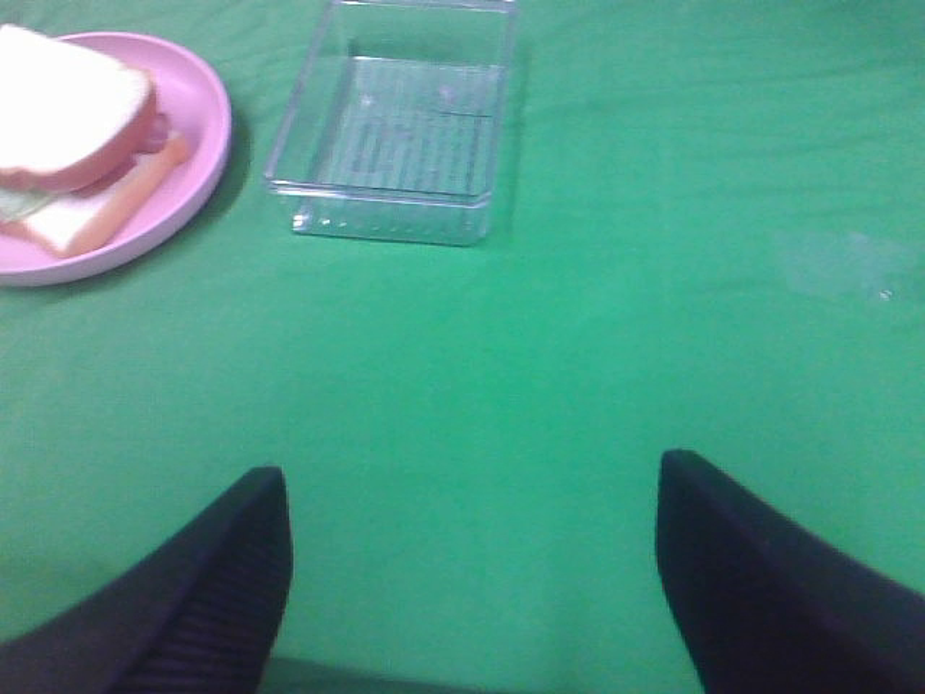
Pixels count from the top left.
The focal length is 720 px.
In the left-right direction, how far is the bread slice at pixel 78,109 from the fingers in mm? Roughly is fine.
Estimate: 219 mm to the left.
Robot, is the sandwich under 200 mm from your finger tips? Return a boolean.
False
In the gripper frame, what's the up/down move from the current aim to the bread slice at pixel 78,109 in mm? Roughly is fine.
Nudge it 36 mm up.
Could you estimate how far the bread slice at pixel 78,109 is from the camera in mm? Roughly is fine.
431 mm.
